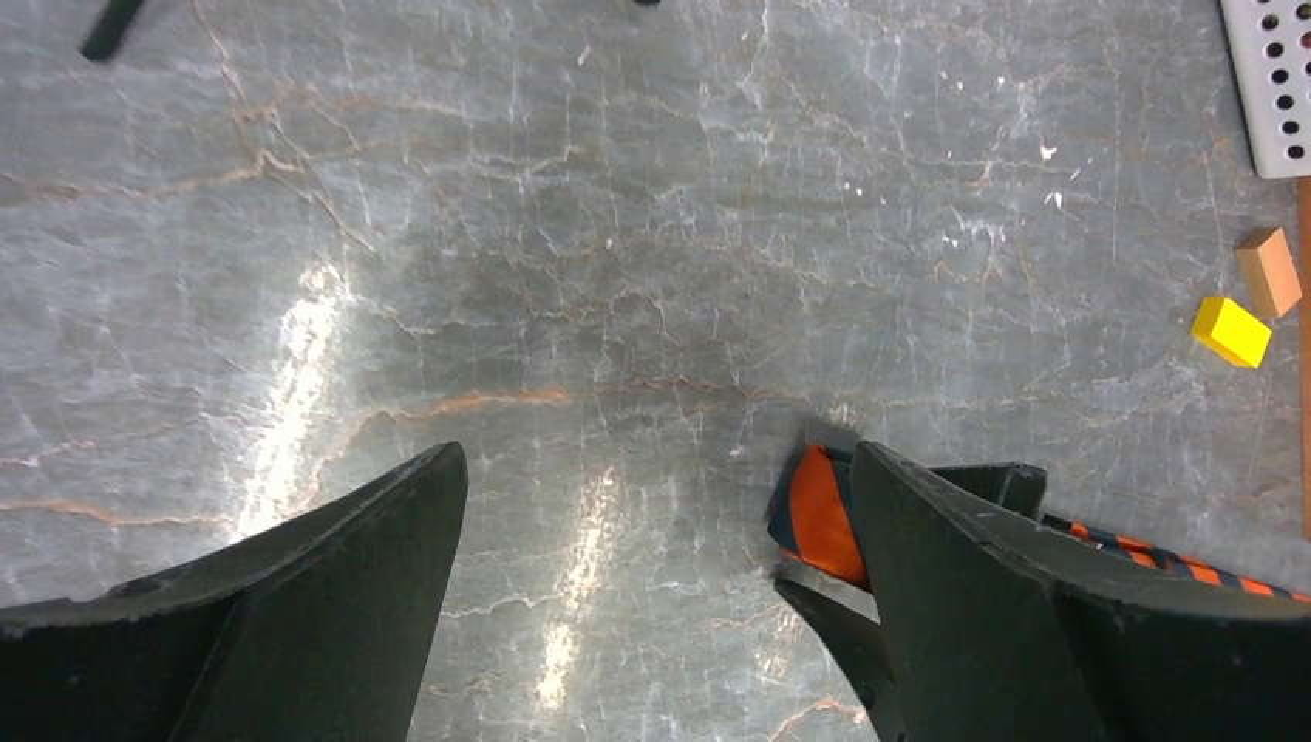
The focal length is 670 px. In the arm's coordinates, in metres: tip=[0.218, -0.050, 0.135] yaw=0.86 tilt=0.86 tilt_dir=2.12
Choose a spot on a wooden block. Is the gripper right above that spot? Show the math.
Wooden block: at (1268, 266)
Going straight down, the gripper lands at: (554, 397)
Gap right in the image ≈ 0.423 m
Gap up in the image ≈ 0.058 m
Image right, in the arm's axes = (cos(yaw), sin(yaw)) = (cos(0.86), sin(0.86)) = (0.652, 0.758)
Image up, in the arm's axes = (-sin(yaw), cos(yaw)) = (-0.758, 0.652)
Move = gap right × image right + gap up × image up = 0.423 × (0.652, 0.758) + 0.058 × (-0.758, 0.652) = (0.232, 0.358) m
New position = tip + move = (0.218, -0.050) + (0.232, 0.358) = (0.450, 0.308) m
Length of the move = √(0.232² + 0.358²) = 0.427 m
Lined up (within 0.02 m)? 0.427 ≥ 0.02, so no
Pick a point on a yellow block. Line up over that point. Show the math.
Yellow block: at (1231, 331)
Going straight down, the gripper lands at: (554, 397)
Gap right in the image ≈ 0.396 m
Gap up in the image ≈ 0.020 m
Image right, in the arm's axes = (cos(yaw), sin(yaw)) = (cos(0.86), sin(0.86)) = (0.652, 0.758)
Image up, in the arm's axes = (-sin(yaw), cos(yaw)) = (-0.758, 0.652)
Move = gap right × image right + gap up × image up = 0.396 × (0.652, 0.758) + 0.020 × (-0.758, 0.652) = (0.243, 0.313) m
New position = tip + move = (0.218, -0.050) + (0.243, 0.313) = (0.461, 0.263) m
Length of the move = √(0.243² + 0.313²) = 0.396 m
Lined up before the move (within 0.02 m)? 0.396 ≥ 0.02, so no
